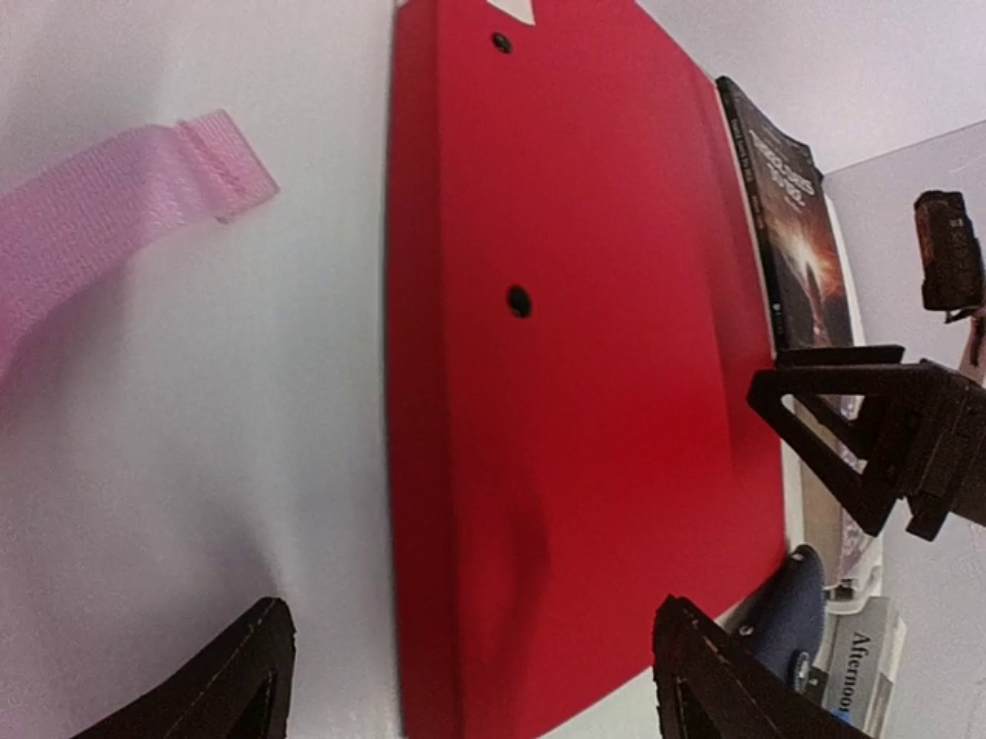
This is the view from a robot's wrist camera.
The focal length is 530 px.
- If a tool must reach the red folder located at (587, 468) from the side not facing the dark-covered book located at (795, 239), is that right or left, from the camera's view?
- Left.
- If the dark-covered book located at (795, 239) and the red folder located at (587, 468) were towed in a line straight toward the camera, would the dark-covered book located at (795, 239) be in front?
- No.
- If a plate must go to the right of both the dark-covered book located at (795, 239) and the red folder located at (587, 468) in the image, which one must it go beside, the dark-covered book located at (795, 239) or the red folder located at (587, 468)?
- The dark-covered book.
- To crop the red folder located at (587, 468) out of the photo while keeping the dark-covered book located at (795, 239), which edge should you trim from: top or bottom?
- Bottom.
